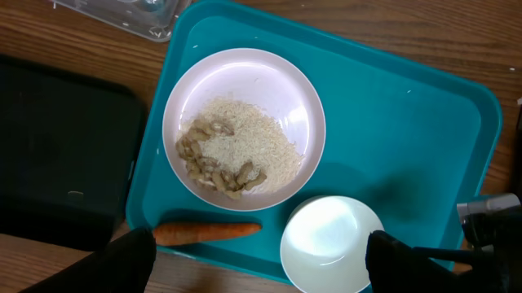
(1) If this photo were printed as a transparency, would the carrot appear on the left or right when viewed face-up? Return JSON.
Solution: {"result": "left"}
(2) Swinging the camera left or right: which one points it more at the carrot? Return JSON.
Solution: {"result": "left"}
